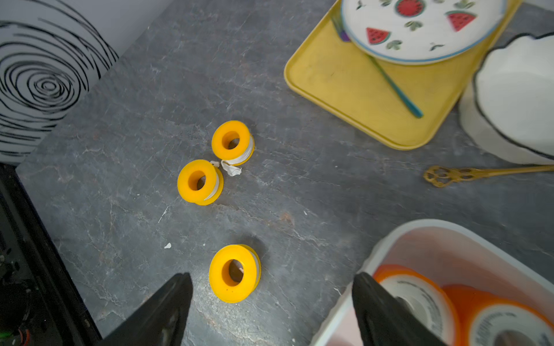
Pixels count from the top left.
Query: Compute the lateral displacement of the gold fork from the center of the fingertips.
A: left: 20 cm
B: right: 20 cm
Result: B
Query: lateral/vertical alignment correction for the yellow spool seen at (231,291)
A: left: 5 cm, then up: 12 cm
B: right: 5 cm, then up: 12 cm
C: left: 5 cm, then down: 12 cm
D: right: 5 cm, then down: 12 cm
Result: C
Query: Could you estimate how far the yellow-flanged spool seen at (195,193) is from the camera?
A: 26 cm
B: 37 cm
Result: A
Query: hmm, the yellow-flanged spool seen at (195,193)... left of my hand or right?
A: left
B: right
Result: A
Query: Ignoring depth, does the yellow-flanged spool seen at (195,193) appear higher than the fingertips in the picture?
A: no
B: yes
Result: B
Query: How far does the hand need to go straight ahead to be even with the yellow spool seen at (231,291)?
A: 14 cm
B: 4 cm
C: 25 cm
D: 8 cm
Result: D
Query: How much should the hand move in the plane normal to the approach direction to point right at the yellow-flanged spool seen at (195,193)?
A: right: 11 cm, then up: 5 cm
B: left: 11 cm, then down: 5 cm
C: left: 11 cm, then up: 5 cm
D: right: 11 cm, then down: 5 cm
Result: B
